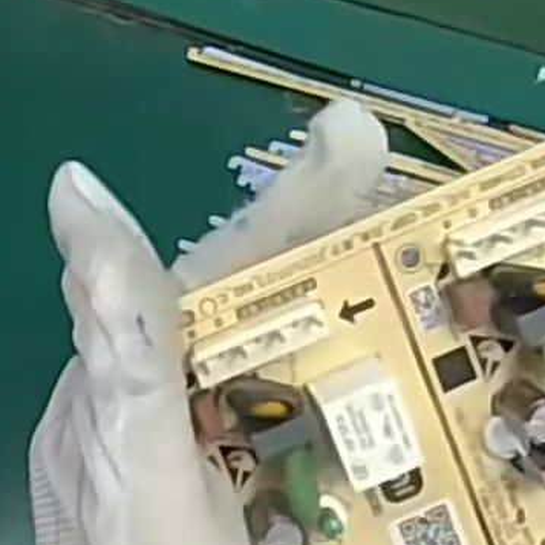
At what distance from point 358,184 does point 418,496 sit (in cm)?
6.7

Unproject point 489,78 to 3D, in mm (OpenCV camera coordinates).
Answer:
(94, -84, 444)

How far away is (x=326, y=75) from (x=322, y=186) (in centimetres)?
25.2

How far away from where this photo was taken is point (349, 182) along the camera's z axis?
207 mm

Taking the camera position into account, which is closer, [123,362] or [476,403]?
[123,362]

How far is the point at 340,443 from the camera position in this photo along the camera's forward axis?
0.199 meters

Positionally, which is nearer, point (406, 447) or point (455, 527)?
point (406, 447)

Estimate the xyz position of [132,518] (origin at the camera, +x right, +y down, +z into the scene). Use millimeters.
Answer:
(-25, 43, 185)

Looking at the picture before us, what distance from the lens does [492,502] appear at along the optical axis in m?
0.224

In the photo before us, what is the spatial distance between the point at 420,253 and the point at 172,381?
5.7 cm

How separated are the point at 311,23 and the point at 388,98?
0.053 m

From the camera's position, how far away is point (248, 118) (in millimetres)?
441

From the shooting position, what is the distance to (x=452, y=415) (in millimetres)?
219

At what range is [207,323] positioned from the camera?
8.14 inches

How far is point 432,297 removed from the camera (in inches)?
8.39

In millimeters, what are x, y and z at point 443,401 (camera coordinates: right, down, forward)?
(35, 27, 218)

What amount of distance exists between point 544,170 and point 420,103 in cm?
23.3

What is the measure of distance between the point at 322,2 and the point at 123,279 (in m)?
0.306

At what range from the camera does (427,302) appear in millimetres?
213

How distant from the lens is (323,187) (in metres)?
0.206

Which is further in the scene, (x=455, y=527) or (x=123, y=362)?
(x=455, y=527)
